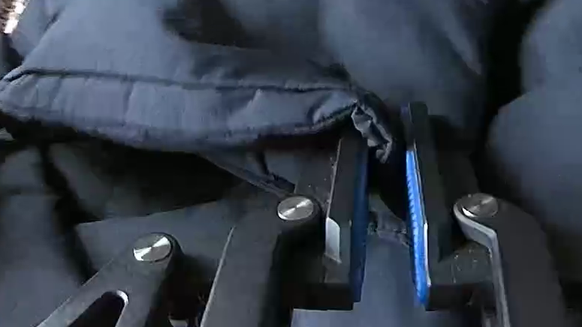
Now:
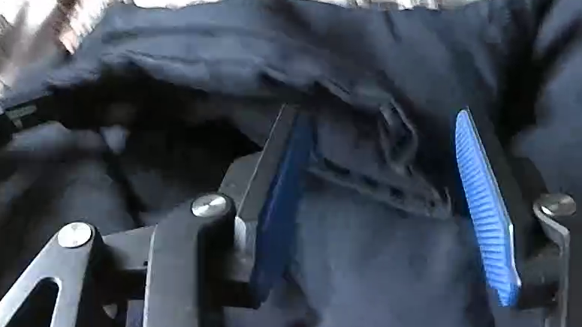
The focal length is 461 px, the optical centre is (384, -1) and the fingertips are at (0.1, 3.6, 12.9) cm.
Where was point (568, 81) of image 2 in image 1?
[567, 26]
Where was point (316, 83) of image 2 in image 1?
[252, 63]
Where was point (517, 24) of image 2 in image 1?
out of view
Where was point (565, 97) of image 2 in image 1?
[564, 48]
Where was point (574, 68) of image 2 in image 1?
[572, 8]
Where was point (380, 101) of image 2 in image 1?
[335, 80]
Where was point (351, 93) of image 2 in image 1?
[297, 72]
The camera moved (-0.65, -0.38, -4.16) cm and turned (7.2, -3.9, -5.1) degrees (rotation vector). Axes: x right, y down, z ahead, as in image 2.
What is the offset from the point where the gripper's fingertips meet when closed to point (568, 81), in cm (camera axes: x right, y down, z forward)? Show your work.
In image 1: (567, 26)
Lens distortion: too large to triangulate
Depth by eye ≈ 17.2 cm
Right of the camera ≈ 7.4 cm
Down from the camera ≈ 3.3 cm
From the fingertips = (right, down, depth) − fingertips = (7.4, 3.3, 17.2) − (0.1, 3.6, 12.9) = (7.3, -0.3, 4.3) cm
Would closing now pinch that exact spot? no
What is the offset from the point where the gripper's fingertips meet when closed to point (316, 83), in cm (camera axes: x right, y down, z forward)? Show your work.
In image 1: (252, 63)
Lens distortion: small
With the camera's turn undone = (252, 63) rotated by (-7.2, 3.9, 5.1) degrees = (275, 111)
Shift in x = 275 − 316 = -41 px
Pixels from centre = 275 − 384 = -109 px
Depth = (focal length × move right − pixels from centre × move ahead) ÷ shift = (461 × (-0.65) − (-109) × (-4.16)) ÷ (-41) = (-299.65 − 453.44) ÷ (-41) = -753.09 ÷ (-41) = 18.4 cm
Right of the camera = (x − centre x) × depth ÷ focal length = (316 − 384) × 18.4 ÷ 461 = -2.7 cm
Down from the camera = (y − centre y) × depth ÷ focal length = (83 − (-1)) × 18.4 ÷ 461 = 3.4 cm
From the fingertips = (right, down, depth) − fingertips = (-2.7, 3.4, 18.4) − (0.1, 3.6, 12.9) = (-2.8, -0.2, 5.5) cm
Would closing now pinch that exact spot? no
